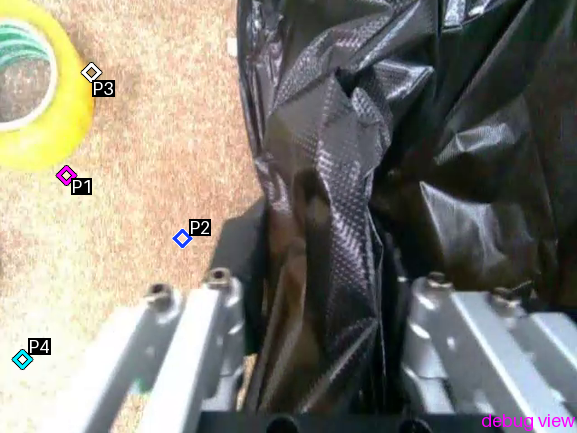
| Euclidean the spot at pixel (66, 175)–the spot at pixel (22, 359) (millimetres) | 141 |
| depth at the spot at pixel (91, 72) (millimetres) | 332 |
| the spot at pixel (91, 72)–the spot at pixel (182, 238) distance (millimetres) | 179 |
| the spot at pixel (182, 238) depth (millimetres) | 325 |
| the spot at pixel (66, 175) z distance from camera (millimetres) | 310 |
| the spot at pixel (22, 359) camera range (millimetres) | 277 |
